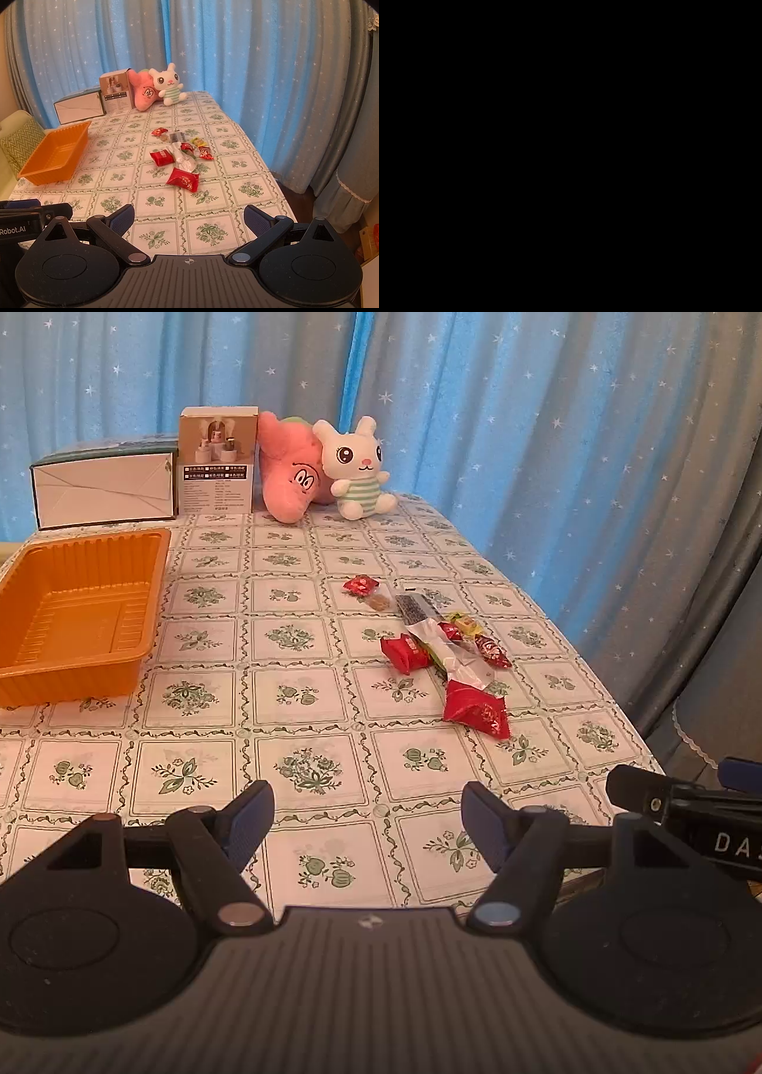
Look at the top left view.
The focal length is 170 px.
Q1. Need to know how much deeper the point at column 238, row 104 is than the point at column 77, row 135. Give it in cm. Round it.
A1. 44

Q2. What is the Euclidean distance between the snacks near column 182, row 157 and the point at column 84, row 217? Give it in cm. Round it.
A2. 28

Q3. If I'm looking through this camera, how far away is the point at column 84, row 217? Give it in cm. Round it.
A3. 33

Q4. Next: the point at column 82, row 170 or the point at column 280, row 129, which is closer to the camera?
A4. point at column 82, row 170

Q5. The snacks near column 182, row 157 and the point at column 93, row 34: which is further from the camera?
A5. point at column 93, row 34

